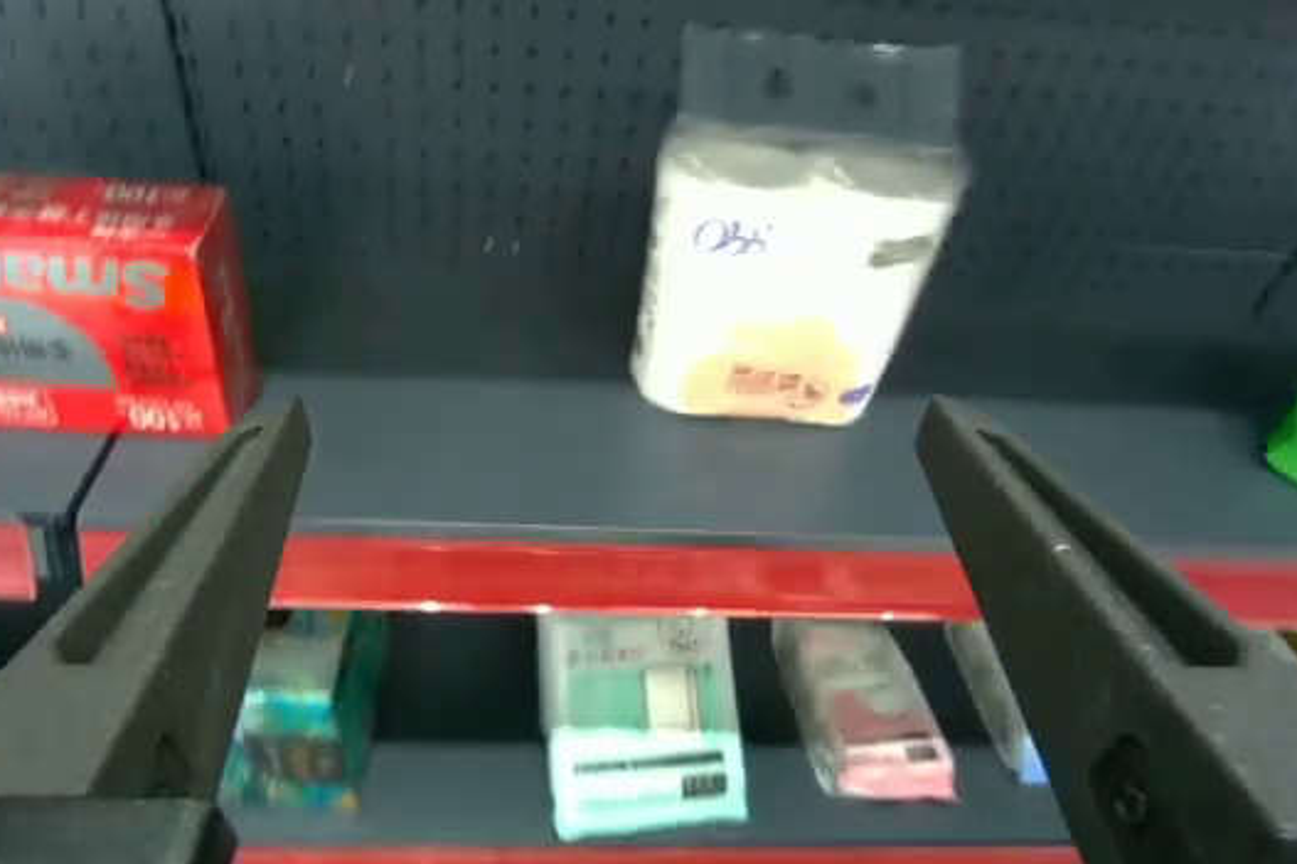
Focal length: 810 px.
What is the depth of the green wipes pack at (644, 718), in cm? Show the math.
True size ≈ 17.3 cm
Opposite edges: (547, 729), (735, 709)
Size in the image = √((735 − 547)² + (729 − 709)²) = 189 px
Distance = focal length × true size / size in the image = 810 × 17.3 / 189 = 74.1 cm
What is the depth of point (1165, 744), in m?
0.08
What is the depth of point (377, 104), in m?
0.58
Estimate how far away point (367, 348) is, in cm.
55.2
